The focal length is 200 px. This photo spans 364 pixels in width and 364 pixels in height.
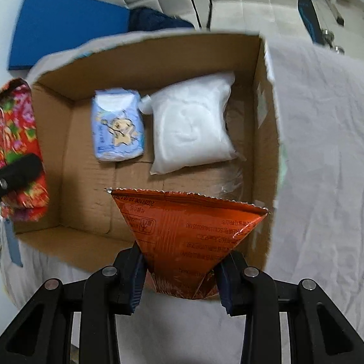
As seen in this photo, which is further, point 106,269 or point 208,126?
point 208,126

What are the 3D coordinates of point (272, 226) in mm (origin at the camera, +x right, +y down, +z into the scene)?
(68, 33, 135)

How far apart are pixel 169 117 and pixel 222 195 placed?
4.52 inches

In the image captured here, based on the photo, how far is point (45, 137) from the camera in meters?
0.265

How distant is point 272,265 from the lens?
0.224 metres

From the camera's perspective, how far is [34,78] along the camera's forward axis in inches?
12.94

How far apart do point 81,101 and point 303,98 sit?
36.8 cm

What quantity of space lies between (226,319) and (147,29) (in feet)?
2.780

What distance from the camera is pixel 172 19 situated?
569 mm

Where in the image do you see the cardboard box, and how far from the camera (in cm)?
[265, 145], 17.9 cm

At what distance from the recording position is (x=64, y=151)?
1.019 feet

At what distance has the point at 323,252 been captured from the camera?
20.8 cm

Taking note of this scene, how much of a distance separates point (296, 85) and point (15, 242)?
2.132 feet

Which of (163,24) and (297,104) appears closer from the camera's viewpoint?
(297,104)

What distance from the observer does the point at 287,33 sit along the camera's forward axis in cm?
51.0

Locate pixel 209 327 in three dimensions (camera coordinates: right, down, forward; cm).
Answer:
(4.2, 21.8, 23.5)

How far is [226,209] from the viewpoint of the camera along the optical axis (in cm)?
8.4

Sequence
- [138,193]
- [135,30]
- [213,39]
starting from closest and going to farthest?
[138,193] → [213,39] → [135,30]
